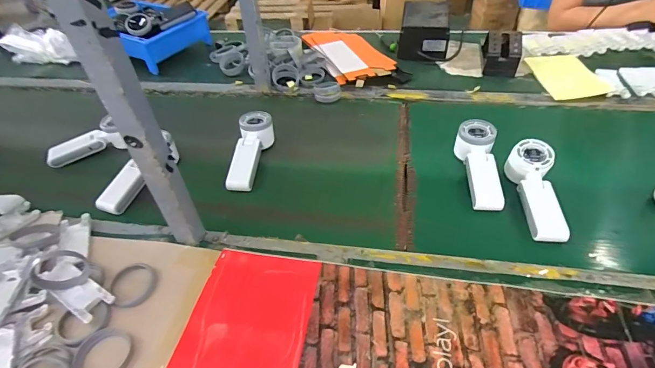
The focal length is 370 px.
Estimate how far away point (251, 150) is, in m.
0.63
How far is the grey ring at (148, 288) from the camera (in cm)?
47.4
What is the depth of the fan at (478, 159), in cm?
59.5
